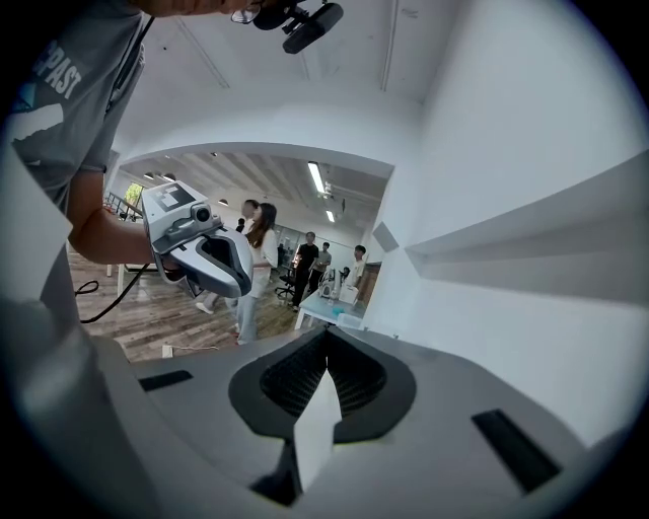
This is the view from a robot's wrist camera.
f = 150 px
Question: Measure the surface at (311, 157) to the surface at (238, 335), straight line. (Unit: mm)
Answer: 2219 millimeters

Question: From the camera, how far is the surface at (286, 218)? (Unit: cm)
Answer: 562.3 centimeters

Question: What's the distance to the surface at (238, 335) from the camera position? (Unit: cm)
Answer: 166.3 centimeters

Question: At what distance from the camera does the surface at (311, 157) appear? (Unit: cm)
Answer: 131.7 centimeters

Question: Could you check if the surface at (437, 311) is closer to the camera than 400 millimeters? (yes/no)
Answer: No

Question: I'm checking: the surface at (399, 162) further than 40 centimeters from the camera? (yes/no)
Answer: Yes

